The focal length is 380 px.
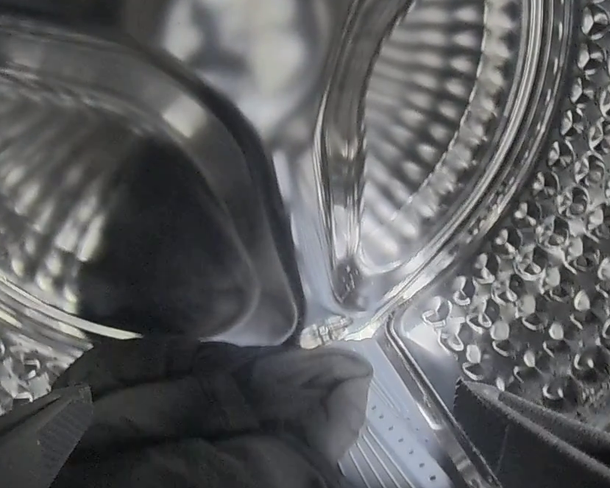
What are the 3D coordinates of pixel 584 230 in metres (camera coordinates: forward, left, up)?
(0.254, -0.209, 0.005)

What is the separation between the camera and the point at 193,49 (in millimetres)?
169

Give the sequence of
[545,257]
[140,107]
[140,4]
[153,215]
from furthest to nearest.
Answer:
[545,257]
[153,215]
[140,107]
[140,4]

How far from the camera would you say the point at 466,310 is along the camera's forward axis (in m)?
0.313

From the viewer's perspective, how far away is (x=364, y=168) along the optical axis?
0.251 meters

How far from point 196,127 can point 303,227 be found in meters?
0.098

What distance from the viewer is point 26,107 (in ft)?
0.555

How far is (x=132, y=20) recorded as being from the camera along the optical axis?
0.153 meters

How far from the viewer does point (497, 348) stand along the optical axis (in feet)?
0.910

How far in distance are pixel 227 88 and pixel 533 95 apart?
255 millimetres

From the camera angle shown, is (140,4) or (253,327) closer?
(140,4)

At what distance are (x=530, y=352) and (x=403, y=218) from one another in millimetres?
140

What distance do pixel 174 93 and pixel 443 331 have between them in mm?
276

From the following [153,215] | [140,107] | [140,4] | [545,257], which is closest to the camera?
[140,4]

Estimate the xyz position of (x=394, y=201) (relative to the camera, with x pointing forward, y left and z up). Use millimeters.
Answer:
(287, -68, 32)

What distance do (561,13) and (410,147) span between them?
0.168m

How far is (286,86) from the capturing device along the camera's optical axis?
0.191 meters

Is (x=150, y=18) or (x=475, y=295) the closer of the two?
(x=150, y=18)

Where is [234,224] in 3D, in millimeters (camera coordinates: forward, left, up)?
(244, 45, 13)

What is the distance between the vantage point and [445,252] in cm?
33.3

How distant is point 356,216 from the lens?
27.6cm

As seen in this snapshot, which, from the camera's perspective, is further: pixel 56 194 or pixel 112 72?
pixel 56 194

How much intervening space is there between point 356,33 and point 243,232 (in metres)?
0.142
